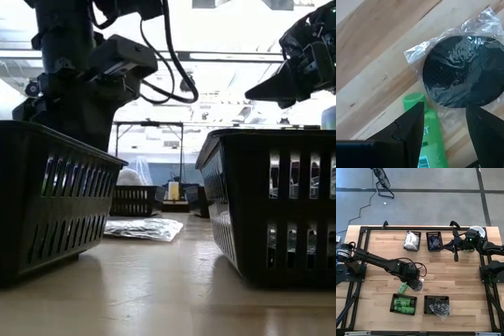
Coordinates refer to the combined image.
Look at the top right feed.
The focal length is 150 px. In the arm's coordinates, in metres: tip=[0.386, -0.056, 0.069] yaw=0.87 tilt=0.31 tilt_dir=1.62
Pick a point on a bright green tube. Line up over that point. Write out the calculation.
Bright green tube: pixel (432, 139)
Where the gripper would land: (430, 97)
Gap right in the picture ~ 0.000 m
Gap up in the picture ~ -0.038 m
Picture right, in the arm's axes = (cos(yaw), sin(yaw)) = (cos(0.87), sin(0.87)) = (0.645, 0.764)
Picture up, in the arm's axes = (-sin(yaw), cos(yaw)) = (-0.764, 0.645)
Move = gap right * picture right + gap up * picture up = 0.000 * (0.645, 0.764) + (-0.038) * (-0.764, 0.645) = (0.029, -0.025) m
Target = tip + move = (0.386, -0.056) + (0.029, -0.025) = (0.415, -0.081) m
Length of the move = sqrt(0.029**2 + (-0.025)**2) = 0.038 m
Lined up to begin with (within 0.02 m)? 0.038 >= 0.02, so no
